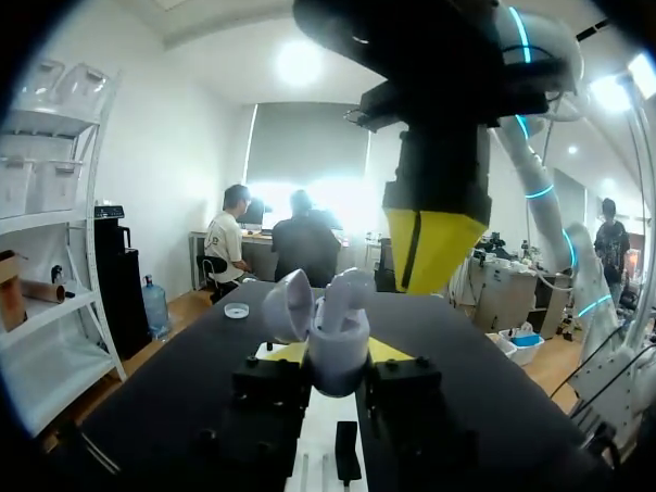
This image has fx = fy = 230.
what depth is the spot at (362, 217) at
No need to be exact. 2.8 m
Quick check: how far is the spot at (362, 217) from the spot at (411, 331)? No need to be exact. 2.4 m
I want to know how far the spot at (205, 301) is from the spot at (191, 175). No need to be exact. 1.4 m
